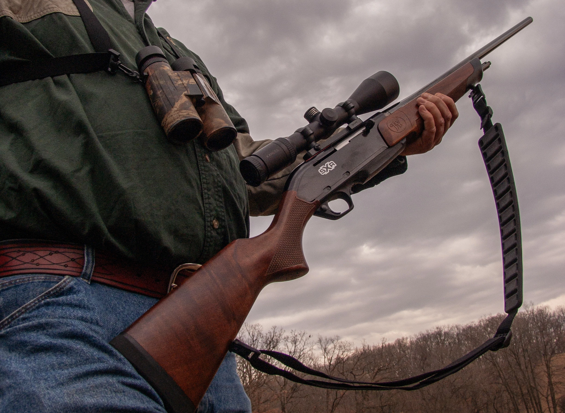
**Question:** What's the camera's distance to the spot at pixel <347, 134> in inches?
**Answer:** 40.9

**Question:** How far is the spot at pixel <37, 287> away from the strap clip at <481, 107> in inches?
**Answer:** 34.1

**Question:** From where the camera is, is the rifle barrel the more distant one compared to the camouflage binoculars?
**Answer:** yep

**Question:** Given the spot at pixel <221, 333> and the strap clip at <481, 107>, return the one farther from the camera.
**Answer:** strap clip at <481, 107>

